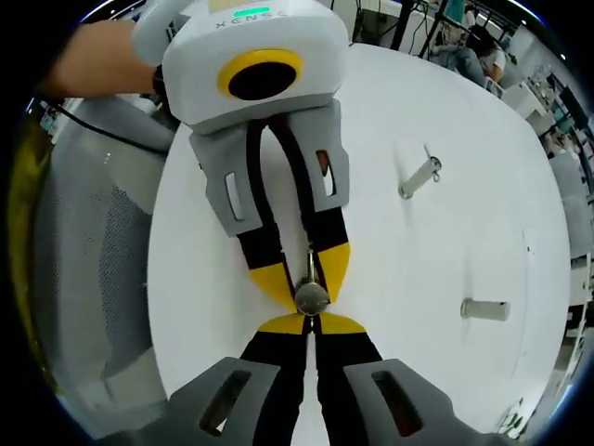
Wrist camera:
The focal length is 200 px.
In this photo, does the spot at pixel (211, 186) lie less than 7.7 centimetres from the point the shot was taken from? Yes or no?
No
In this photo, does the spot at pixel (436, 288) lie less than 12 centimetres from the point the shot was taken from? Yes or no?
No
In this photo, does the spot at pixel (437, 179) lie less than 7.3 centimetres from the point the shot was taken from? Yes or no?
No
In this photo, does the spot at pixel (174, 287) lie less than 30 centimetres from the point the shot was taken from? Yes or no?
Yes
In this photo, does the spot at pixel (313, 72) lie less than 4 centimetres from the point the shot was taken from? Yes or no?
No
